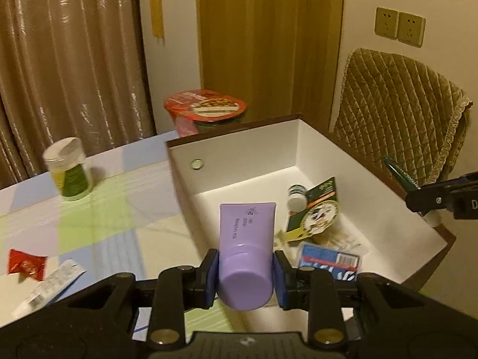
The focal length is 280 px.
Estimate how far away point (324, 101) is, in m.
0.947
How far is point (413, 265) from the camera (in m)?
0.308
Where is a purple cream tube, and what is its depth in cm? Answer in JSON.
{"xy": [245, 286], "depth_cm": 12.1}
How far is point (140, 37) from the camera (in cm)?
116.7
